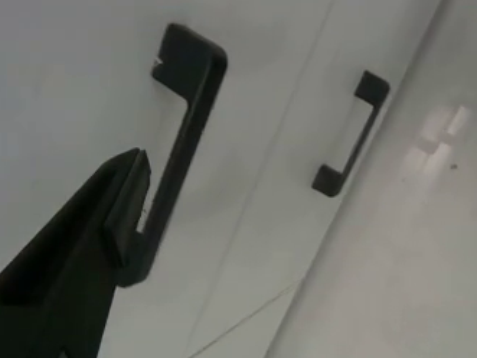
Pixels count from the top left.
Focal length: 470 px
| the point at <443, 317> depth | 21.9 in. |
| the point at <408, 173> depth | 22.0 in. |
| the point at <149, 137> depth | 7.4 in. |
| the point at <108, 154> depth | 6.9 in. |
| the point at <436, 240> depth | 21.7 in. |
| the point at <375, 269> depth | 23.6 in. |
